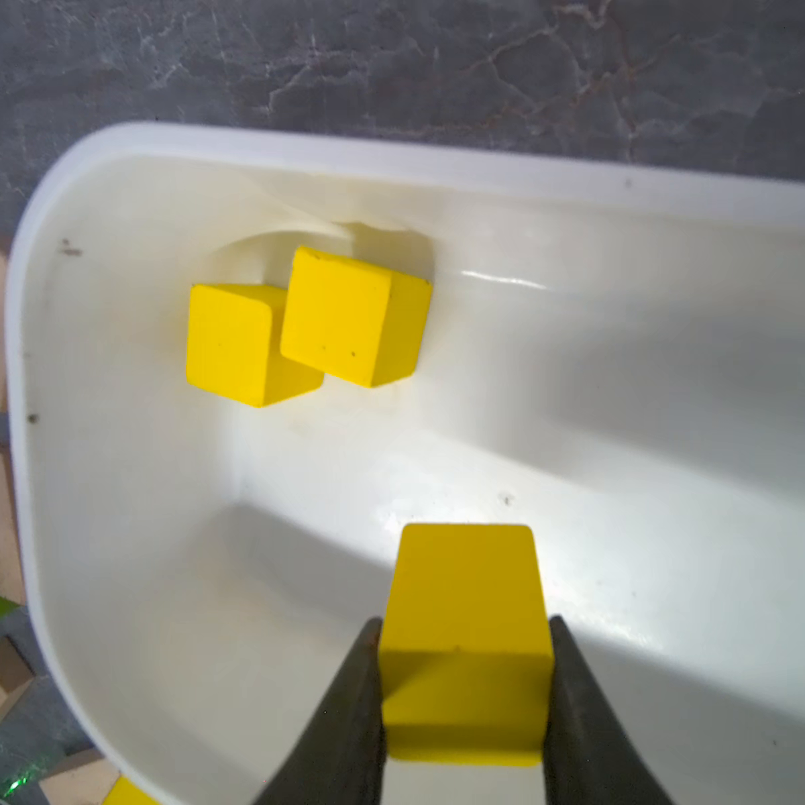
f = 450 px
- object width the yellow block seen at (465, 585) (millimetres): 30
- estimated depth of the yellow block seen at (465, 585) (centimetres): 8.9
